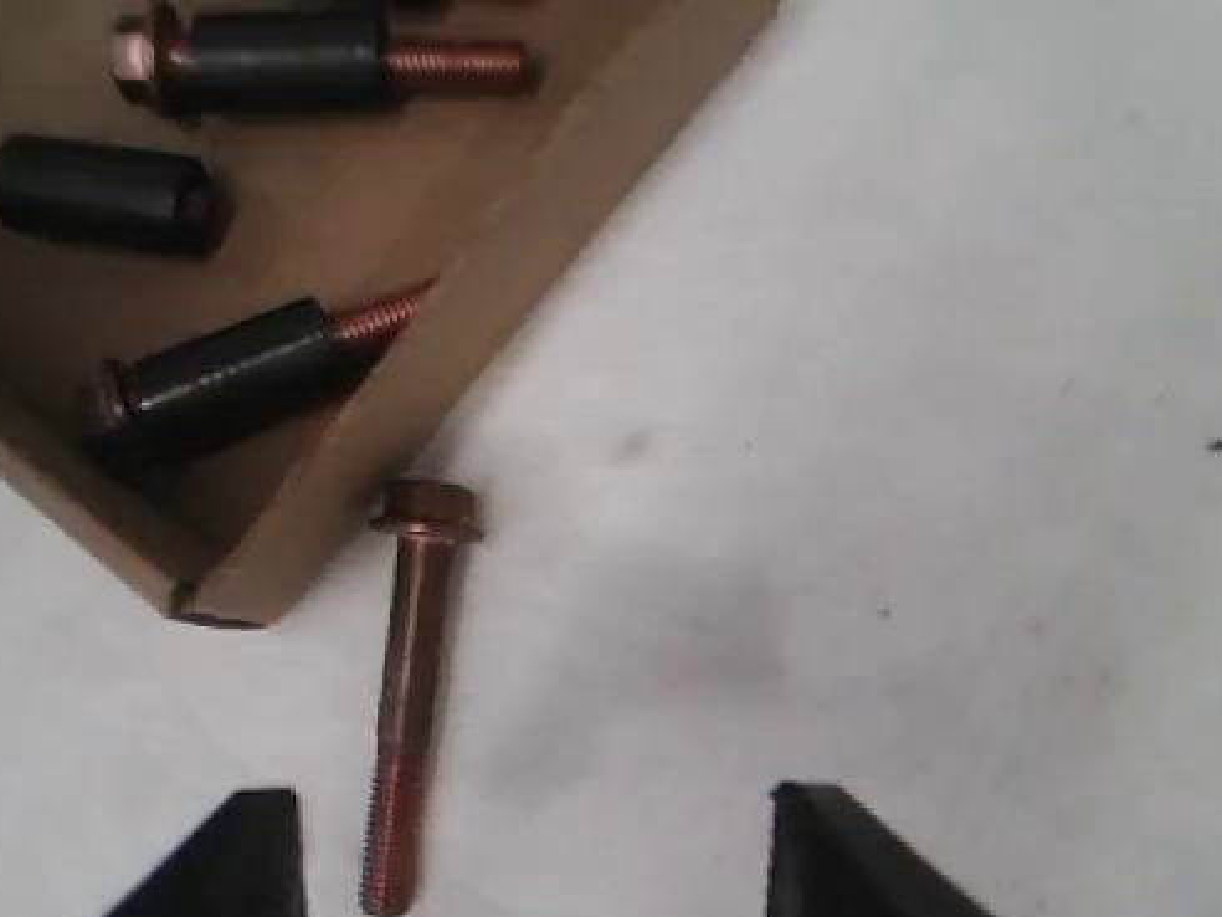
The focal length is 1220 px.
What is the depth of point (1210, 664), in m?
0.214
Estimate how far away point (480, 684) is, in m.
0.220
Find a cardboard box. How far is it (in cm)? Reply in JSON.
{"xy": [346, 470], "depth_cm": 20.0}
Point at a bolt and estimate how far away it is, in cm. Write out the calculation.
Position in the image: (408, 711)
Opposite edges: (414, 899), (428, 480)
Span in pixels = √((428 − 414)² + (899 − 480)²) = 419 px
Actual span ≈ 7.4 cm
Distance = focal length × actual span ÷ span in pixels = 1220 × 7.4 ÷ 419 = 21.5 cm
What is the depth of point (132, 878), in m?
0.220
